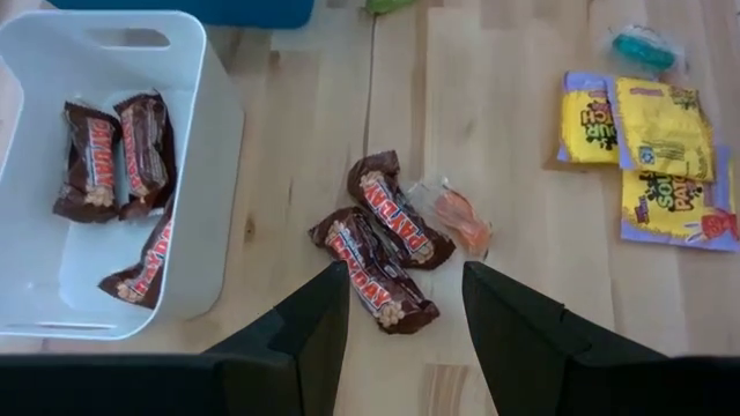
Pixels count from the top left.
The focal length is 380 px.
### how far do the fingers have to go forward to get to the yellow packet at column 664, row 131
[1] 333 mm [2] 658 mm [3] 168 mm
[3]

### Camera distance of the dark brown candy bar at column 86, row 201?
[1] 259 mm [2] 790 mm [3] 376 mm [4] 545 mm
[1]

### my fingertips and the white bin at column 67, row 58: how far apart?
[1] 50 mm [2] 91 mm [3] 166 mm [4] 301 mm
[4]

### Operator question: is the yellow packet at column 664, row 131 on the right of the gripper?
[1] No [2] Yes
[2]

### How far is the dark brown candy bar at column 86, row 201 displaced sideways from the gripper fingers?
[1] left by 211 mm [2] right by 211 mm
[1]

### how much distance between gripper fingers and the dark brown-red candy bar at column 389, row 292
[1] 66 mm [2] 136 mm
[2]

